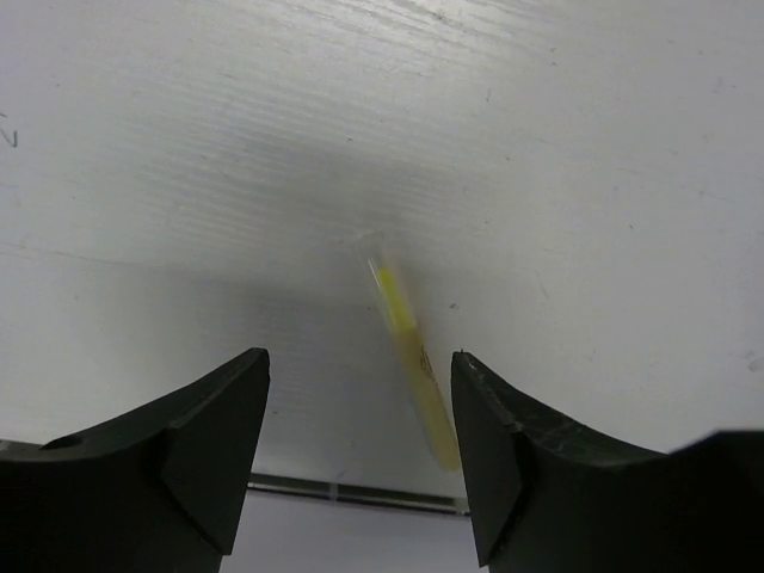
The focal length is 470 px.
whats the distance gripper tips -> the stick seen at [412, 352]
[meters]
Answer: 0.05
